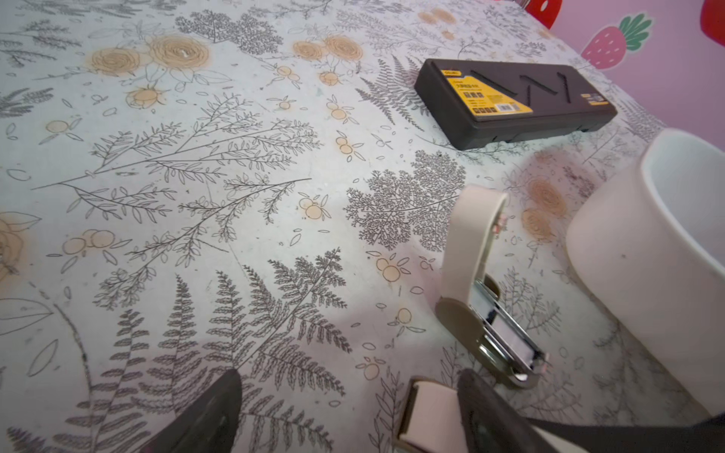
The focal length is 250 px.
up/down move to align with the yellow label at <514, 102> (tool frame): 8.8 cm up
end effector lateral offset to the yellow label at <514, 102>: 15.8 cm to the right
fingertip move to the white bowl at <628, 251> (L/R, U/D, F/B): 17.1 cm to the right, 1.1 cm up, 7.2 cm forward
